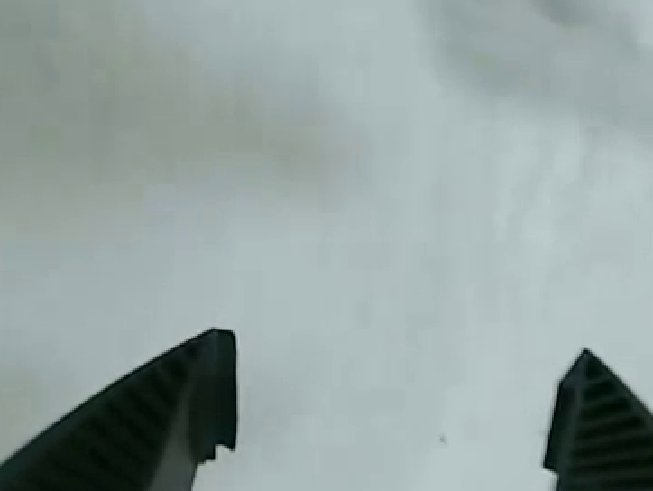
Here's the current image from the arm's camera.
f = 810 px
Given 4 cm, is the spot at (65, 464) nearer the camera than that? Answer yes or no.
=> No
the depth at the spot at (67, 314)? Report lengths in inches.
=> 6.3 in, roughly.
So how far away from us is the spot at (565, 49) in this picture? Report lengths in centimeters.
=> Around 16.6 cm.
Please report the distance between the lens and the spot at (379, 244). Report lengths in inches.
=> Close to 6.6 in.
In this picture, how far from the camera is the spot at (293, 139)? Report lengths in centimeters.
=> The depth is 16.1 cm.
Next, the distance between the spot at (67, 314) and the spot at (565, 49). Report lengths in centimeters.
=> Roughly 11.3 cm.
